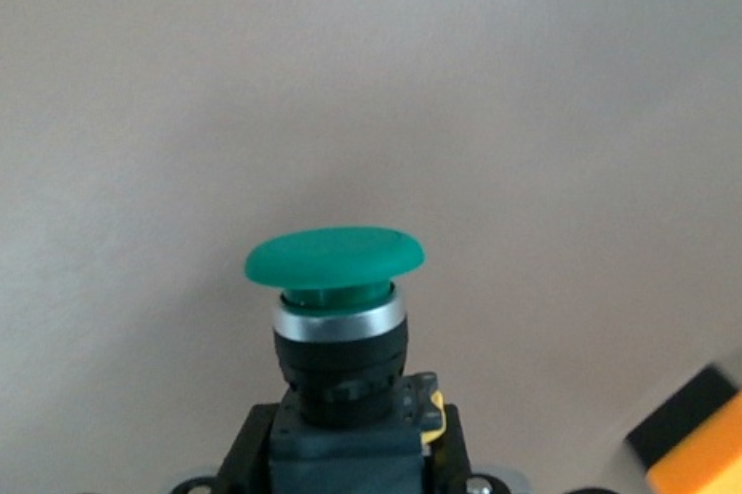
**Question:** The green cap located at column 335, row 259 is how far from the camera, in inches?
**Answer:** About 5.2 inches

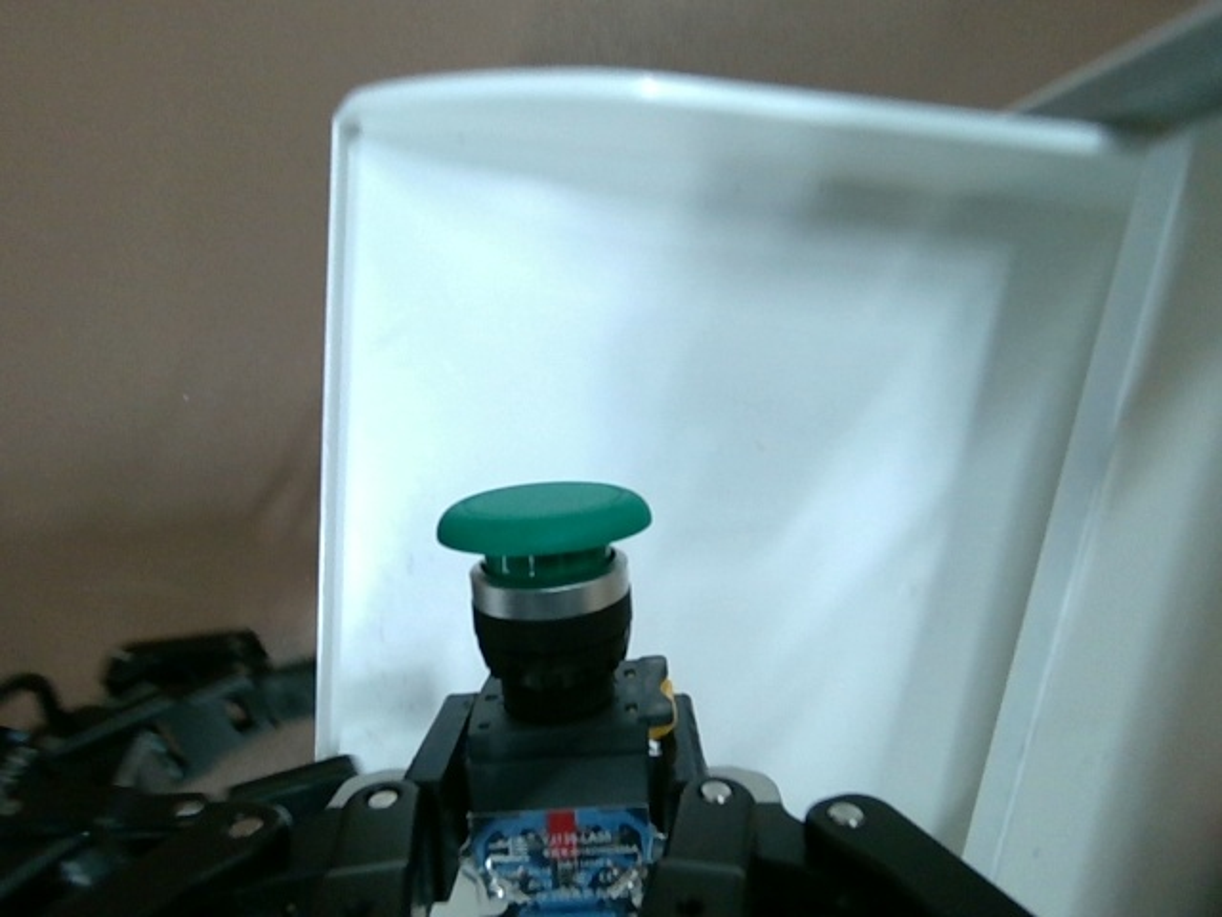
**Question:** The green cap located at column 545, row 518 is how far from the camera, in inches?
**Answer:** About 5.1 inches

